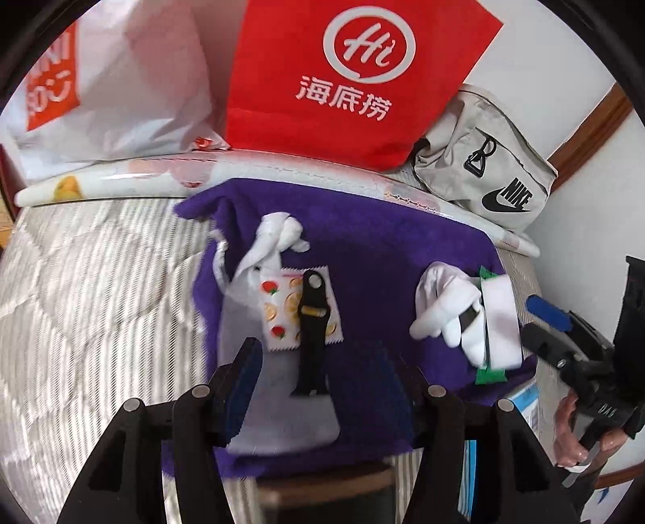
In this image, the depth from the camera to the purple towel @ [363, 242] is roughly two hundred thirty-three millimetres.
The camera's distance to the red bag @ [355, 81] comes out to one hundred seventy-seven millimetres.
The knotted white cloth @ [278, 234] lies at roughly one hundred eighty-eight millimetres from the camera.
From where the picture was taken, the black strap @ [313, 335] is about one hundred seventy-two millimetres away.
